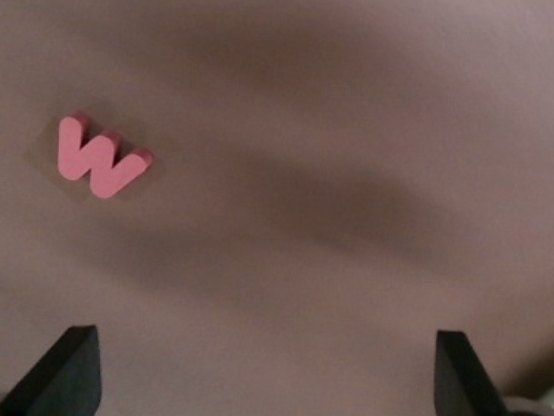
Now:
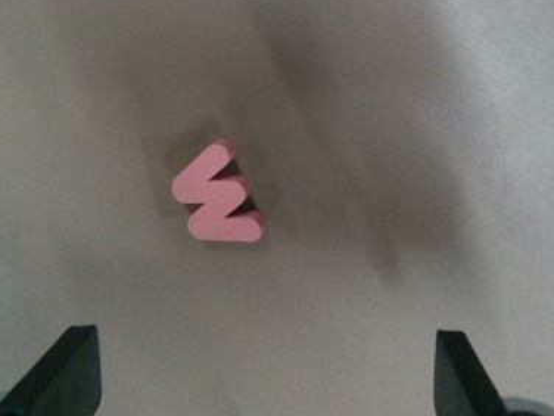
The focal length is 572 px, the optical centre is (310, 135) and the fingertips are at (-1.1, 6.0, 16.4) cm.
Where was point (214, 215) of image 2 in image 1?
[105, 173]
